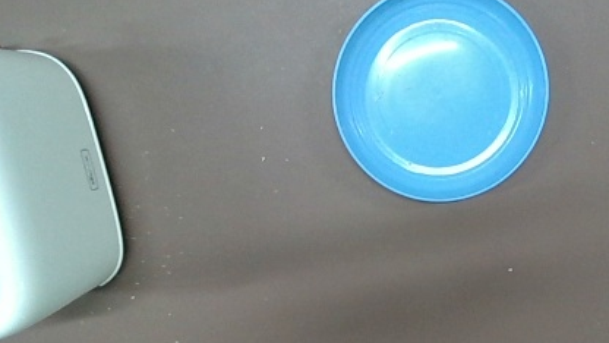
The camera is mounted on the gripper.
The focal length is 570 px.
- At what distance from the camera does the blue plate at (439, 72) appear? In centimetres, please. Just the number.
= 53.2
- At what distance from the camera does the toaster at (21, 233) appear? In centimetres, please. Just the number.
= 41.2
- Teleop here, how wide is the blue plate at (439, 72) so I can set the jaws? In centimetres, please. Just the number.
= 19.8
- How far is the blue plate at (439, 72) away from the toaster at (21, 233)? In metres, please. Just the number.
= 0.369
